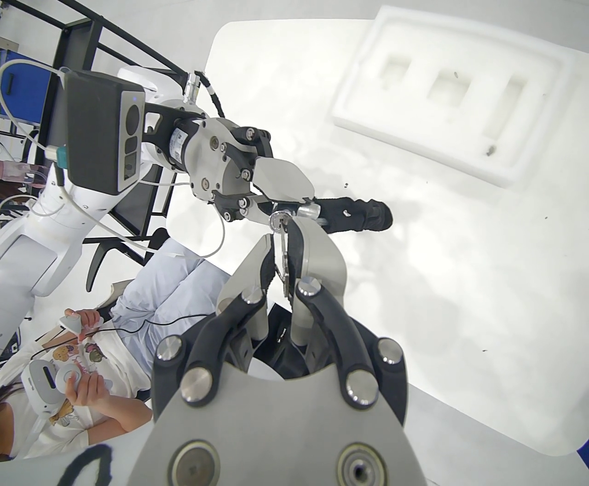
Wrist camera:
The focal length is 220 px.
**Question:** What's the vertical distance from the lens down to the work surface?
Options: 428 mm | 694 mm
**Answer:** 428 mm

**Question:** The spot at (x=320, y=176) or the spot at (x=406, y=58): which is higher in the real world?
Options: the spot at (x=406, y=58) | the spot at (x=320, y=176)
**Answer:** the spot at (x=406, y=58)

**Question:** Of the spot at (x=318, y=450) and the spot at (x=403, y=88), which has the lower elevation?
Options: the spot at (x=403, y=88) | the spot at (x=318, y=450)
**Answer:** the spot at (x=403, y=88)

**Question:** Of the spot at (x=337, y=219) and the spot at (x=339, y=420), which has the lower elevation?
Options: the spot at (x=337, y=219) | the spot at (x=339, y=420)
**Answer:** the spot at (x=337, y=219)

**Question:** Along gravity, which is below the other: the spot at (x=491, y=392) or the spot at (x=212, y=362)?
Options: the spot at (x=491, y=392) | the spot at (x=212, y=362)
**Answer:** the spot at (x=491, y=392)

